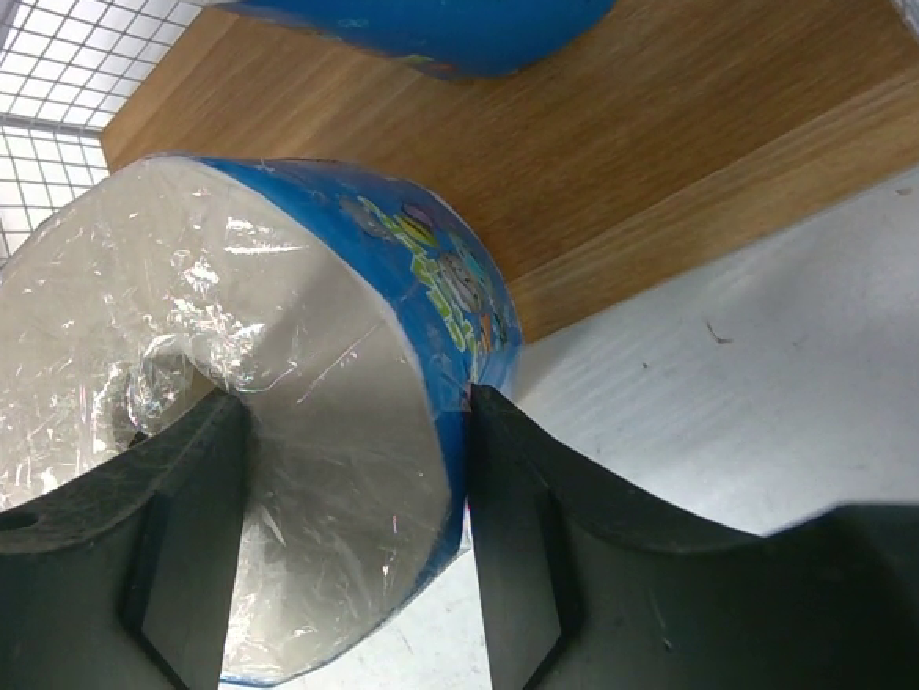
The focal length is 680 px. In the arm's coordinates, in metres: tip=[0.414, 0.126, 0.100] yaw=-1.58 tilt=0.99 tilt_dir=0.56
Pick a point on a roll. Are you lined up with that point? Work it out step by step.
Roll: at (286, 282)
Spot straight below the gripper: (525, 352)
Gap right in the picture: about 0.009 m (measured parallel to the ground, though from here the point appears left of the landing spot)
Gap up in the picture: about 0.026 m
Picture right, in the arm's axes = (cos(yaw), sin(yaw)) = (cos(-1.58), sin(-1.58)) = (-0.009, -1.000)
Picture up, in the arm's axes = (-sin(yaw), cos(yaw)) = (1.000, -0.009)
Move = gap right * picture right + gap up * picture up = 0.009 * (-0.009, -1.000) + 0.026 * (1.000, -0.009) = (0.026, -0.009) m
Target = tip + move = (0.414, 0.126) + (0.026, -0.009) = (0.440, 0.117) m
Length of the move = sqrt(0.026^2 + (-0.009)^2) = 0.028 m
Lined up (within 0.02 m)? 0.028 >= 0.02, so no
